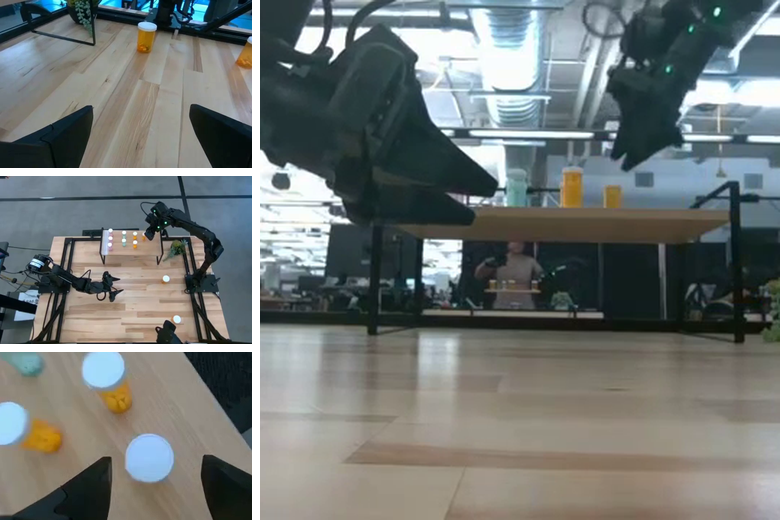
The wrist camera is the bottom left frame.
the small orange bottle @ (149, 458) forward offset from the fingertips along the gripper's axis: 2.1 centimeters
